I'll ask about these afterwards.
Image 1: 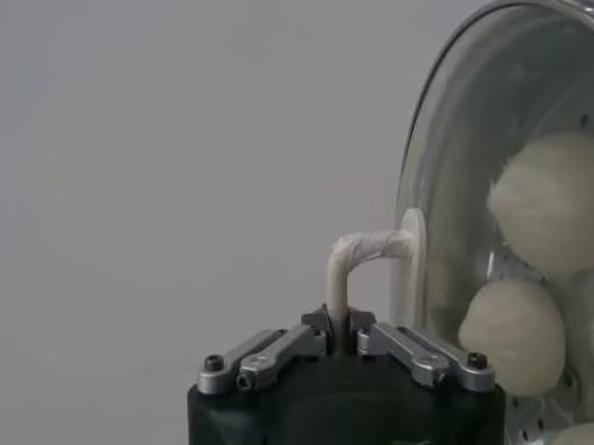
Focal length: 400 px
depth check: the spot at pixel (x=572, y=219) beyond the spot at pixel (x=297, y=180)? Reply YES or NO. NO.
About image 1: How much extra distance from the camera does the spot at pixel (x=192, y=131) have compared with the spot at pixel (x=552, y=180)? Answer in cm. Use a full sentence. The front-to-back separation from the spot at pixel (x=552, y=180) back to the spot at pixel (x=192, y=131) is 30.0 centimetres.
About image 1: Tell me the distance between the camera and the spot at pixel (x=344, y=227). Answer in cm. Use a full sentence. The z-distance from the camera to the spot at pixel (x=344, y=227) is 49.9 centimetres.
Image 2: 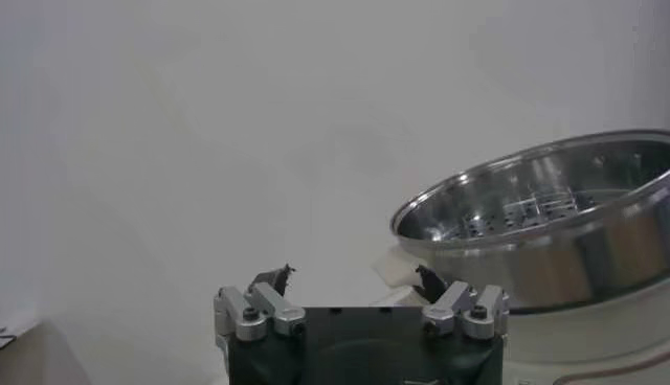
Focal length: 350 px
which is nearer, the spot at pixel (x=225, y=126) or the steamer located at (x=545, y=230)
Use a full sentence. In this photo, of the spot at pixel (x=225, y=126) and the steamer located at (x=545, y=230), the one closer to the camera is the steamer located at (x=545, y=230).
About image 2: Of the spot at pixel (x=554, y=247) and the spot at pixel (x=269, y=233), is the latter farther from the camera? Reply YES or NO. YES.
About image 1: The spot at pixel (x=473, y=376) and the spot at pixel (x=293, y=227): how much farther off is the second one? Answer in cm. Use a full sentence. Depth-wise, the spot at pixel (x=293, y=227) exceeds the spot at pixel (x=473, y=376) by 35.4 centimetres.
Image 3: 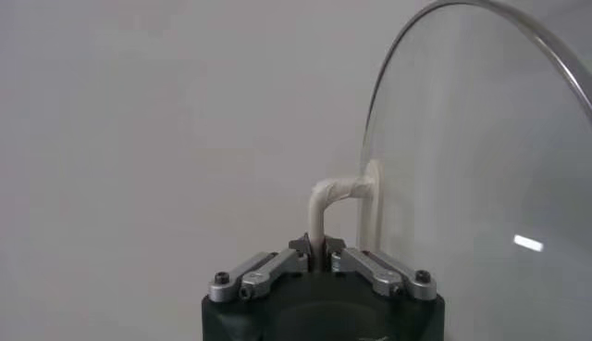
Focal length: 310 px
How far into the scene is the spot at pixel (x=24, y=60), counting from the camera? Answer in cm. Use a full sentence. The estimated depth of the spot at pixel (x=24, y=60) from the camera is 50.3 centimetres.
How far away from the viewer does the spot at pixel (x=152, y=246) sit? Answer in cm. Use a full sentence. The spot at pixel (x=152, y=246) appears at a camera distance of 53.8 centimetres.
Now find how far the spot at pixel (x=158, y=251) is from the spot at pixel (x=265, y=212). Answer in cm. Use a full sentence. A string stretched from the spot at pixel (x=265, y=212) to the spot at pixel (x=158, y=251) would measure 20.6 centimetres.
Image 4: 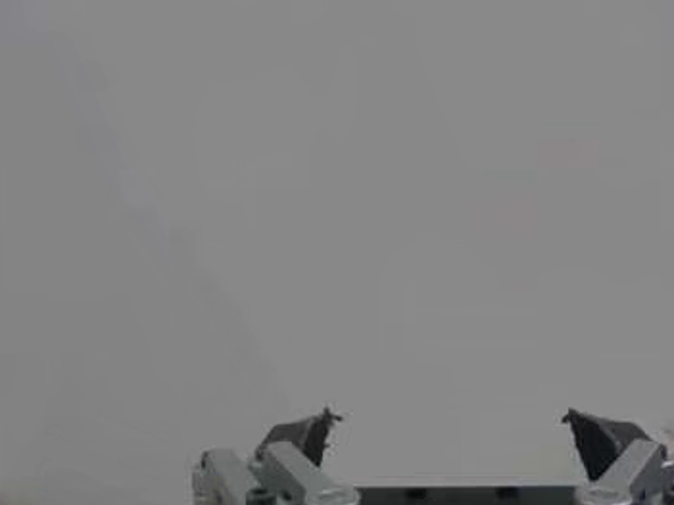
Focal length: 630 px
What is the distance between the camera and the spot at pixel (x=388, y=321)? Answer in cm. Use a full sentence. Judging by eye, the spot at pixel (x=388, y=321) is 60.2 centimetres from the camera.
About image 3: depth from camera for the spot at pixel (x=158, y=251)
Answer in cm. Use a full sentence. The camera depth at the spot at pixel (x=158, y=251) is 53.9 centimetres.
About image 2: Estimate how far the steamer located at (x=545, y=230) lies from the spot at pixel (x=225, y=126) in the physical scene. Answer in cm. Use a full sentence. The distance from the spot at pixel (x=225, y=126) to the steamer located at (x=545, y=230) is 53.8 centimetres.
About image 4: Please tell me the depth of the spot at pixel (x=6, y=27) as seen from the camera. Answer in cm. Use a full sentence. The camera sees the spot at pixel (x=6, y=27) at a depth of 63.0 centimetres.
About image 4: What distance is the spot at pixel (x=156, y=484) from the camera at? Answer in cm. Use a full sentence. Measured from the camera, the spot at pixel (x=156, y=484) is 63.3 centimetres away.
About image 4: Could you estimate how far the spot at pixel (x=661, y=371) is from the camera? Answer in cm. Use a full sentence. From the lens, the spot at pixel (x=661, y=371) is about 57.3 centimetres away.
